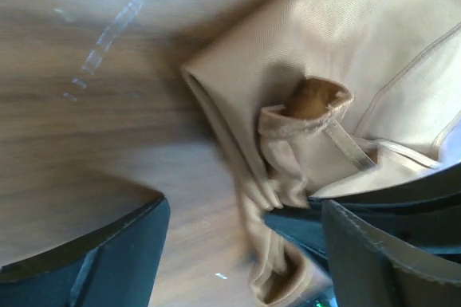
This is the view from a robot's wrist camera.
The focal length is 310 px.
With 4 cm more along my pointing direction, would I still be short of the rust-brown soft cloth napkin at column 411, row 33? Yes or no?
Yes.
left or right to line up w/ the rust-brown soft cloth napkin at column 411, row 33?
Compared with the jaws, the rust-brown soft cloth napkin at column 411, row 33 is off to the right.
